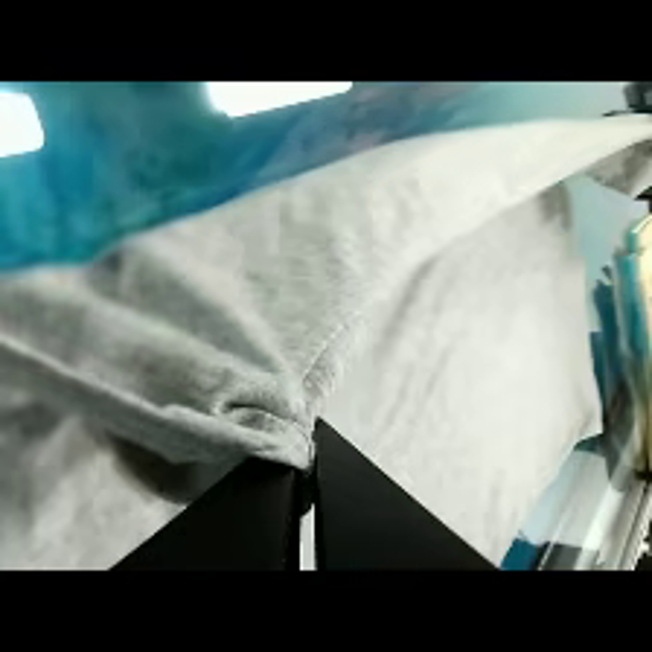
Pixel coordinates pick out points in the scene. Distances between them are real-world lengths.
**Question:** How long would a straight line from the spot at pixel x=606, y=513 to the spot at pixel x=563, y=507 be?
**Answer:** 13.8 cm

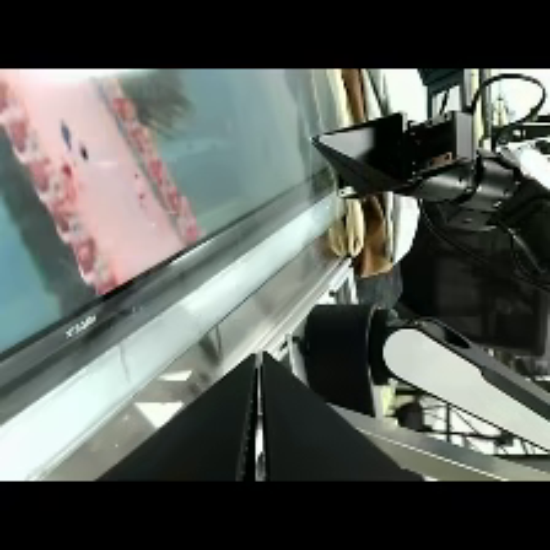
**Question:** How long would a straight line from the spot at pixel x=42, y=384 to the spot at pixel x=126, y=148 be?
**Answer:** 29.4 cm

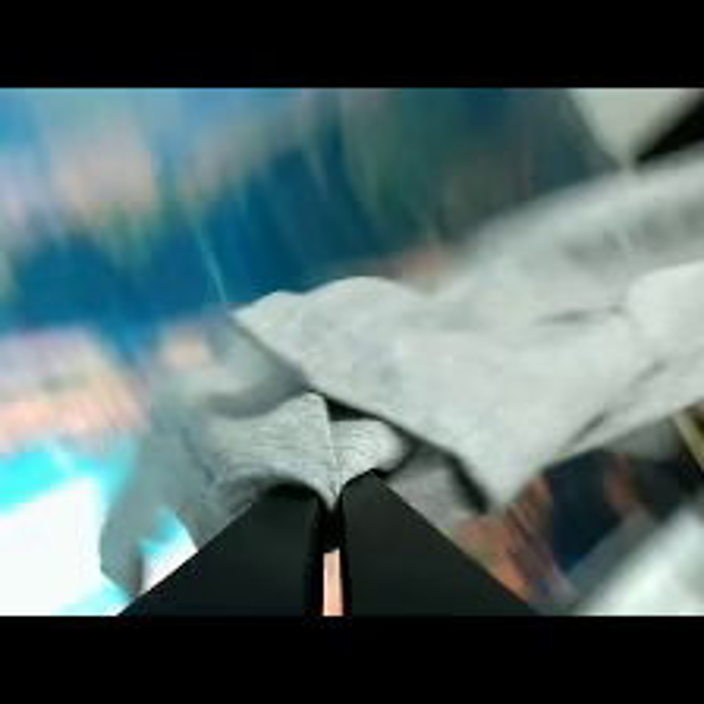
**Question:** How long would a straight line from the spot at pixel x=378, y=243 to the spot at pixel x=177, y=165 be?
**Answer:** 21.4 cm

